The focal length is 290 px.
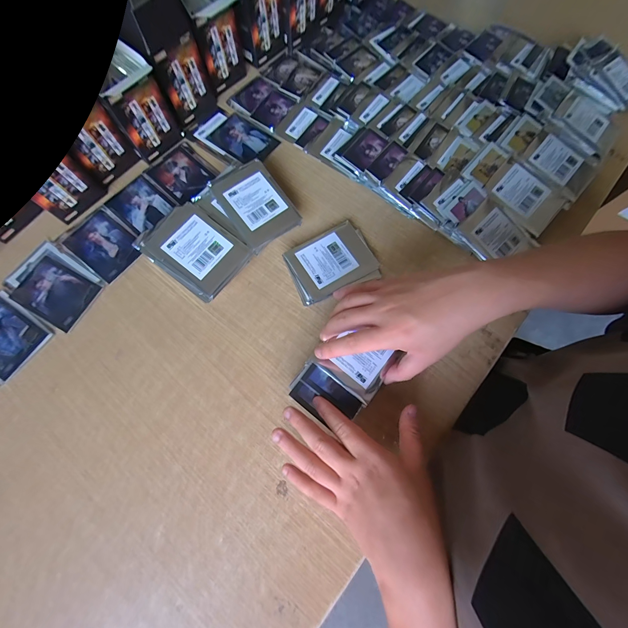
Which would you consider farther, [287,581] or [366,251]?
[366,251]

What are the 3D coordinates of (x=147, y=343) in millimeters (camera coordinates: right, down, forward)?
(-209, 37, 360)

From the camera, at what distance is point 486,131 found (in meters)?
0.446

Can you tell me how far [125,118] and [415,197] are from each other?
398 mm

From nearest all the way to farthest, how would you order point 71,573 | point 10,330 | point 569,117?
point 71,573
point 10,330
point 569,117

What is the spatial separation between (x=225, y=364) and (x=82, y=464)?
7.35 inches

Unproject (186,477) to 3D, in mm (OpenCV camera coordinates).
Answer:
(-141, 181, 318)

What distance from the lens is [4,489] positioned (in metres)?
0.314

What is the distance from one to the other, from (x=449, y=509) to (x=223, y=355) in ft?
0.929

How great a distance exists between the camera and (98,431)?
330mm

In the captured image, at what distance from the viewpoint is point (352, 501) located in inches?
10.11

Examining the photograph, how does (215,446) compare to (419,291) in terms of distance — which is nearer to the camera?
(419,291)

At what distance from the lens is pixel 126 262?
0.389m

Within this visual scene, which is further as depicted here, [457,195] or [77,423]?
[457,195]

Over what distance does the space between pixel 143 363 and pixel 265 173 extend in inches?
11.51

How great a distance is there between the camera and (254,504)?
313mm

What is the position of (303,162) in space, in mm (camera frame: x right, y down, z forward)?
(-15, -234, 442)

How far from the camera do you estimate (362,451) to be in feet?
0.867

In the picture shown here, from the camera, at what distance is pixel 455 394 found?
0.346 meters

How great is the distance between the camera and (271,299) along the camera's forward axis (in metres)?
0.380

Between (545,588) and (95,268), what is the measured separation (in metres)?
0.528

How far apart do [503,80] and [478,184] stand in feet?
0.771

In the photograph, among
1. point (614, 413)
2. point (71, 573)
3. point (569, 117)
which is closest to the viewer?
point (614, 413)
